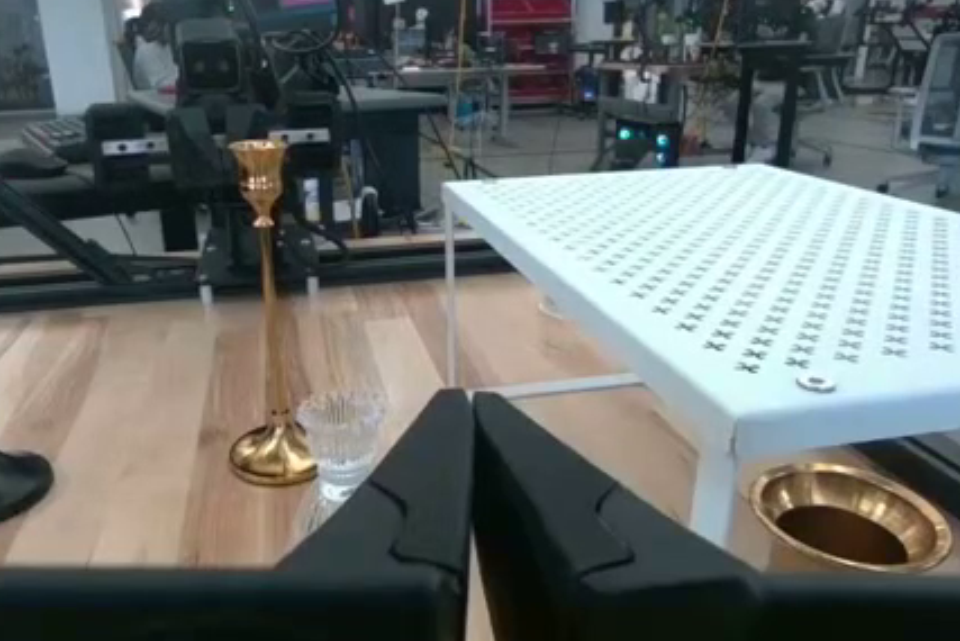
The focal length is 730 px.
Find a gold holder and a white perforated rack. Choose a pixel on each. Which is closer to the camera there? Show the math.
Gold holder: at (273, 462), depth ~ 43.1 cm
White perforated rack: at (832, 316), depth ~ 23.6 cm
Compare the depths: 23.6 < 43.1
Closer: white perforated rack
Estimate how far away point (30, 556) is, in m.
0.365
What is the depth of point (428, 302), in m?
0.700
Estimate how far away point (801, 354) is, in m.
0.210
